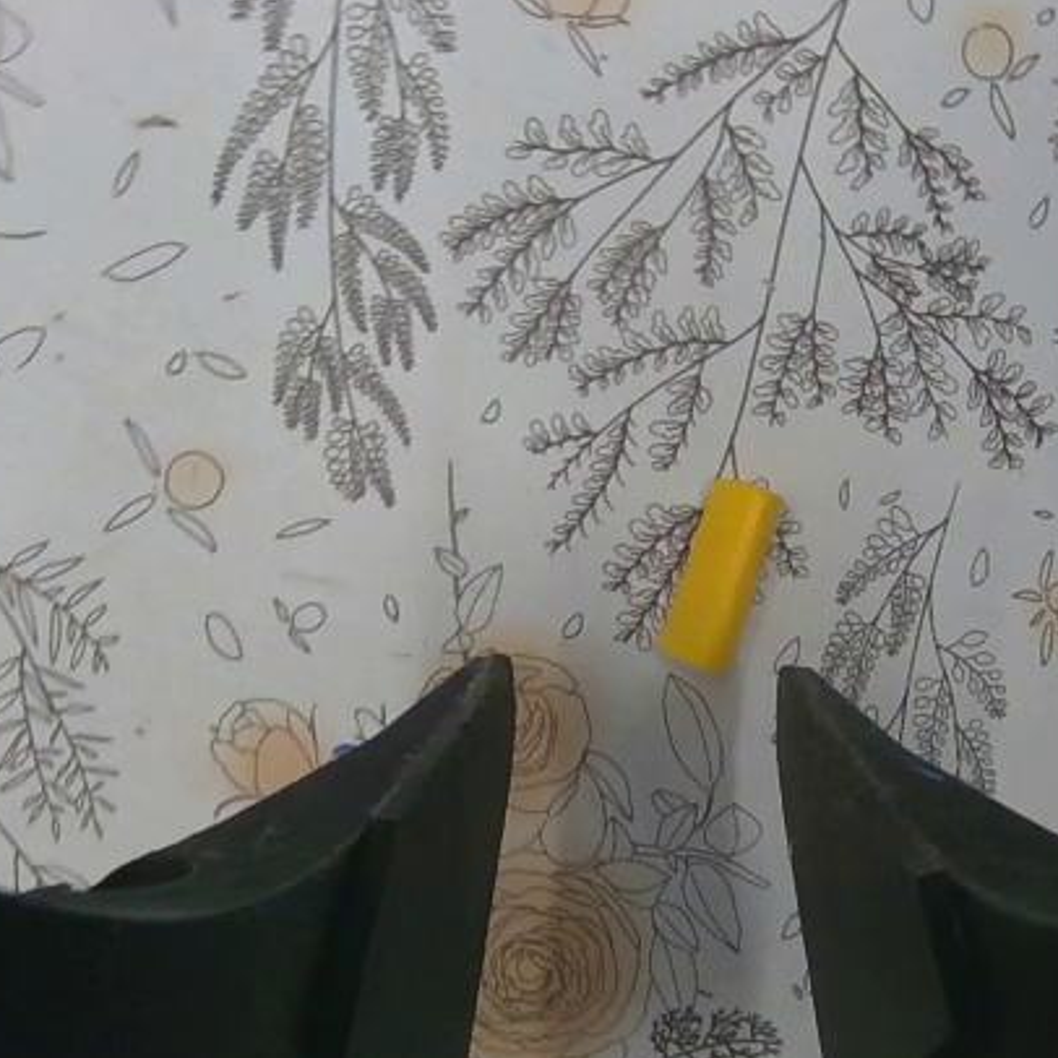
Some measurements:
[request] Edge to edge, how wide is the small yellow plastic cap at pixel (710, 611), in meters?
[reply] 0.011 meters
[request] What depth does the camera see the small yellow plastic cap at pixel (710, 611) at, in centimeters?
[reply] 16.2 centimeters
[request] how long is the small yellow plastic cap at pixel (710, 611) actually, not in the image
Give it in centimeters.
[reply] 3.0 centimeters
